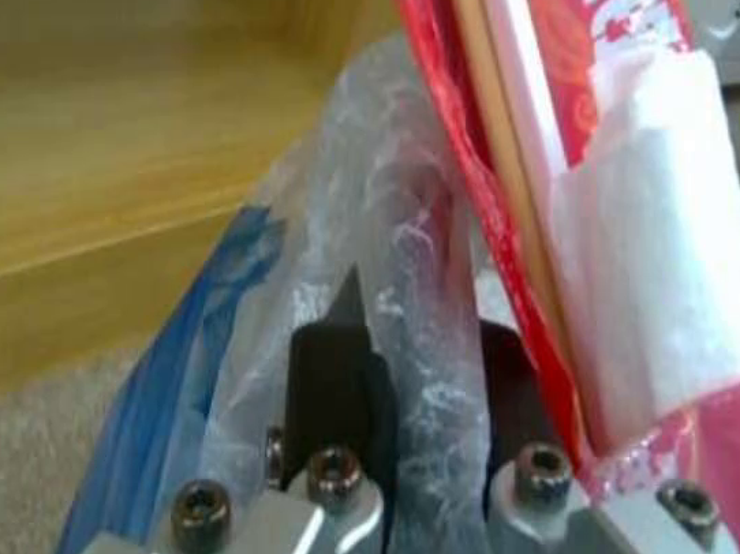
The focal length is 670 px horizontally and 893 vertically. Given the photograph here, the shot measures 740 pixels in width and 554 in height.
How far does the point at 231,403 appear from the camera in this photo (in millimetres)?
136

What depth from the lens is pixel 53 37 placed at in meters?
0.566

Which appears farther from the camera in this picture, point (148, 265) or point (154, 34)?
point (154, 34)

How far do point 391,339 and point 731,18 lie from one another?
1.301 meters

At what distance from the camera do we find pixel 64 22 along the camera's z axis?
58.7 cm

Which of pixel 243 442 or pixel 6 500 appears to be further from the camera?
pixel 6 500

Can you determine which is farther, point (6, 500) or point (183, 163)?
point (183, 163)

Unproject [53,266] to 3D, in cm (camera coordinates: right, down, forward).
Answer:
(-20.9, -0.6, 42.4)

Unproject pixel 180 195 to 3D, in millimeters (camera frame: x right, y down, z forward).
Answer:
(-146, -47, 502)

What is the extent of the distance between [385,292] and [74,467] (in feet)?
1.253

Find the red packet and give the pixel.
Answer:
(553,27)

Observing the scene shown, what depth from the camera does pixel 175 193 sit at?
50.3 cm

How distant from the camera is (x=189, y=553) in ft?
0.281

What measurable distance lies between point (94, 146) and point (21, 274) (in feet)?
0.390

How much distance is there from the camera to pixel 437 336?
4.87 inches

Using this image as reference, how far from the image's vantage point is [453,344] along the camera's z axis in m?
0.123

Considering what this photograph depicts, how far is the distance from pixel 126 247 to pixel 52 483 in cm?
13.1

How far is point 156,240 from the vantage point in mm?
475
